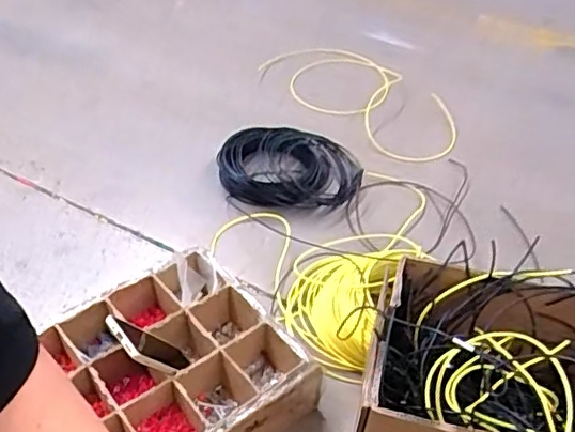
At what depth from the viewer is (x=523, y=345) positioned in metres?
0.707

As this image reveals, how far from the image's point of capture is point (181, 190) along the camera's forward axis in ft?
3.748

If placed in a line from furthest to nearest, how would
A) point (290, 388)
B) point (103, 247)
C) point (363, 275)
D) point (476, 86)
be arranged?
point (476, 86) > point (103, 247) > point (363, 275) > point (290, 388)

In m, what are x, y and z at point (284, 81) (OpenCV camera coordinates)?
(-0.012, -0.294, 1.453)

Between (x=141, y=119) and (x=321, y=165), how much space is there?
381 millimetres

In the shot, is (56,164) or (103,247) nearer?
(103,247)

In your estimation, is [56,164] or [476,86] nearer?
[56,164]

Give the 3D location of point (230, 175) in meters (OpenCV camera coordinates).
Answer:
(-0.106, -0.068, 1.124)

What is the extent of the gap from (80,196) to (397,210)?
57.5cm

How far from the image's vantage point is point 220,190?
1.137 metres

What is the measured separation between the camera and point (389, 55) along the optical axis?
62.41 inches

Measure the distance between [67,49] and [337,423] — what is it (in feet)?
3.634

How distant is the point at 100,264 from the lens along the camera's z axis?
100.9 cm

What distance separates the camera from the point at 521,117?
4.680 feet

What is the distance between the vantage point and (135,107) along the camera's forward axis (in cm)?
129.1

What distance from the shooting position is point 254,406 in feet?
2.367

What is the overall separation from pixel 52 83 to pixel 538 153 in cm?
102.8

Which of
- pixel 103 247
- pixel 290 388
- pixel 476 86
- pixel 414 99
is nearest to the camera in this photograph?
pixel 290 388

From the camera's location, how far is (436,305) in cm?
71.7

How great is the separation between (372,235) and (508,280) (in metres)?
0.332

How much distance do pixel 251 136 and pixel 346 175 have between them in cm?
20.7

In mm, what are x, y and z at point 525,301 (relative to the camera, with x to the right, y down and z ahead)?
(258, 96, 692)

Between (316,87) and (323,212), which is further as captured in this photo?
(316,87)
